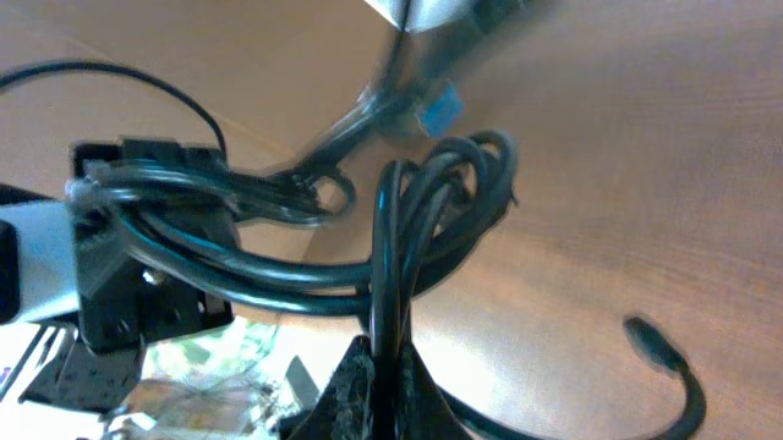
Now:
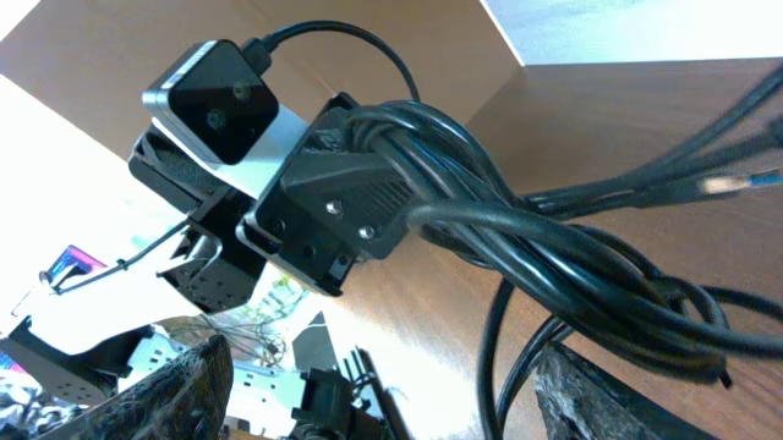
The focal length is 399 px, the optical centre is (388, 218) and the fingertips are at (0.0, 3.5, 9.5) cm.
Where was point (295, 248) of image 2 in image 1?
[154, 326]
